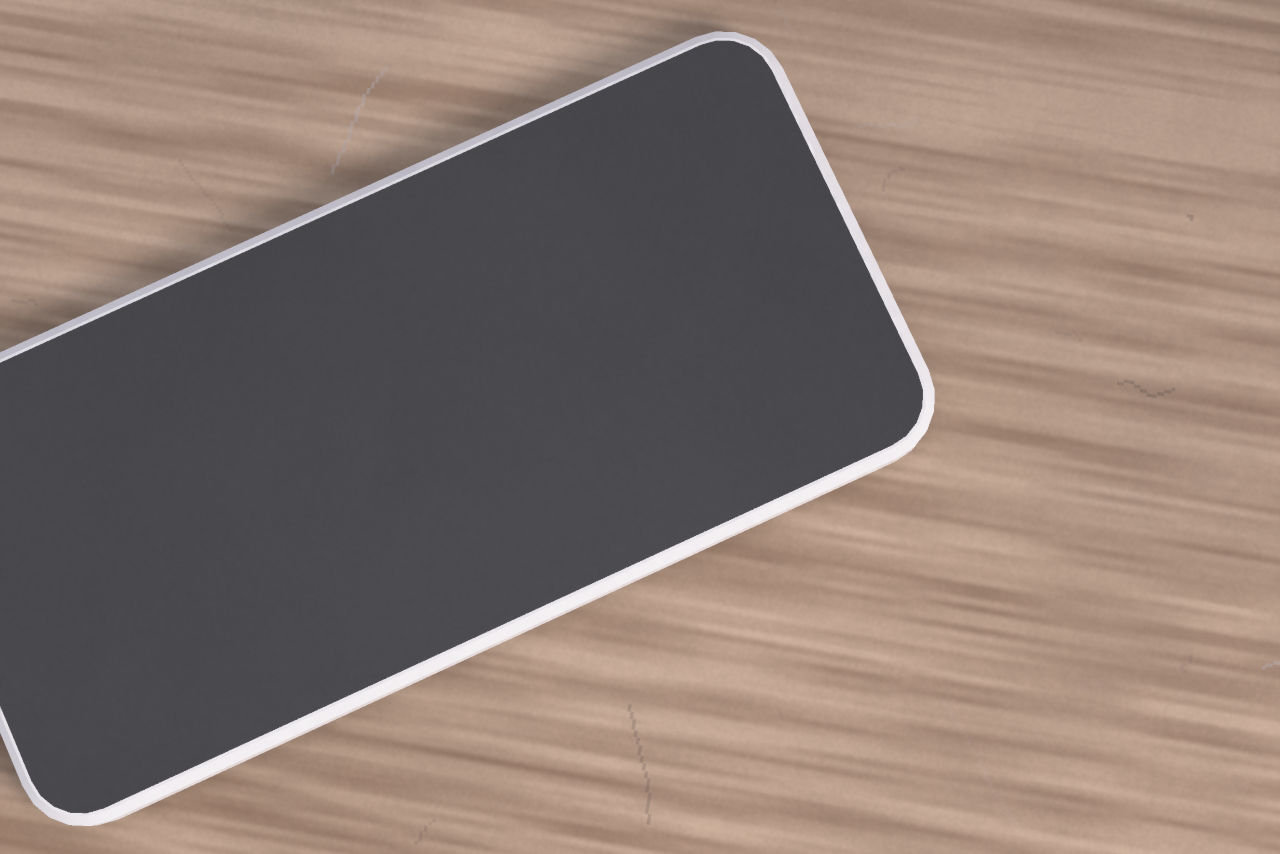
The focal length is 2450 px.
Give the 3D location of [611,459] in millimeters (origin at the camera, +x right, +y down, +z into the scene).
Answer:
(-5, 5, 387)

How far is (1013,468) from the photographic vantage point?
0.39m

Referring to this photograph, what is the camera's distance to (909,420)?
1.268 feet

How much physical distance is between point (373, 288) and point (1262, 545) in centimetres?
14.8

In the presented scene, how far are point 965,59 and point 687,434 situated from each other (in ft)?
0.26

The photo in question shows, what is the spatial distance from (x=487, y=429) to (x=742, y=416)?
0.133ft

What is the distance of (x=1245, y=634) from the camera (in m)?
0.39

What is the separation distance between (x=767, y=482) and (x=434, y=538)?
0.175 ft

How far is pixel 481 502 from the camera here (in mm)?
387

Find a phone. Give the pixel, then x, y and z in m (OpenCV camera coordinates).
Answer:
[431,423], at (-0.033, -0.001, 0.388)

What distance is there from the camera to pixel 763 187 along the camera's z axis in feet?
1.29

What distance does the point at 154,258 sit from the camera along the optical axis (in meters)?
0.40

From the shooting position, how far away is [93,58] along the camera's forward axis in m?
0.41

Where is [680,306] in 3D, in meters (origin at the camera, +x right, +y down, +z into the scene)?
(0.006, -0.019, 0.390)

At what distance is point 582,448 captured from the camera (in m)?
0.39
